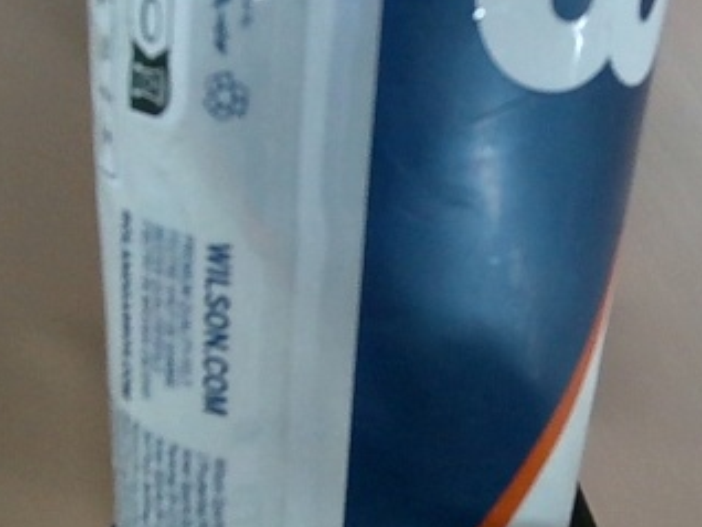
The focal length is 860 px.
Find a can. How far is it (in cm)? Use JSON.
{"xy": [391, 162], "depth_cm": 8.2}
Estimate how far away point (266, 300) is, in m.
0.087
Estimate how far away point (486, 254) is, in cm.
8.8
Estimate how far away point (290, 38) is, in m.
0.079
